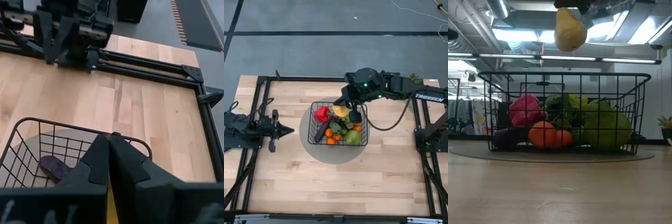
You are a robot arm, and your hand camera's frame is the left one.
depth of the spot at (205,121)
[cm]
The depth is 58 centimetres.

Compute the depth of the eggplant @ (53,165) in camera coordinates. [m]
Approximately 0.39 metres.

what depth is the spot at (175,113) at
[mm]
585 millimetres, roughly.

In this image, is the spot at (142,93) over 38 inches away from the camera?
No.

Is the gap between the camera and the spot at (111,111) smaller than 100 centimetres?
Yes.

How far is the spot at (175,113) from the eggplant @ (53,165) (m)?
Roughly 0.37 metres.

